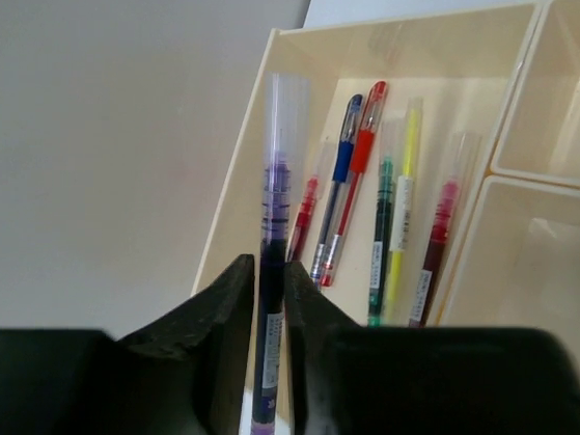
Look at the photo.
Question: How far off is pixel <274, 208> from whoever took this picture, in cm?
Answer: 13.3 centimetres

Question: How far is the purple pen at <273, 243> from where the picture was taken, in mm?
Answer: 134 millimetres

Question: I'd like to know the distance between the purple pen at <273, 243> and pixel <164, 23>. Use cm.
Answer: 22.3 centimetres

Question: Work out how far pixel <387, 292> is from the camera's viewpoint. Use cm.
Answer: 25.5 centimetres

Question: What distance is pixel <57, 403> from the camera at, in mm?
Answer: 30 millimetres

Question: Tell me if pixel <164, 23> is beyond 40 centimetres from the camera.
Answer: nope

